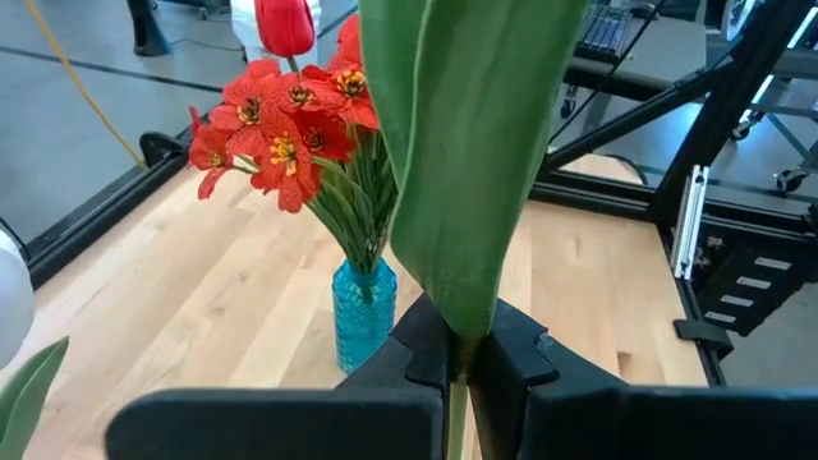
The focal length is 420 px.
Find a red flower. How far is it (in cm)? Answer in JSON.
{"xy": [288, 23], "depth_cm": 22.5}
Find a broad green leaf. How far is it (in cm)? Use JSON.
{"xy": [495, 45], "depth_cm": 6.3}
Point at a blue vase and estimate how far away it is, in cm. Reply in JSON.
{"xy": [364, 293], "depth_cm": 33.9}
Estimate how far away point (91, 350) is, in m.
0.402
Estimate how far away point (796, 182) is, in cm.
228.5
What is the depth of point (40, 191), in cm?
185.8
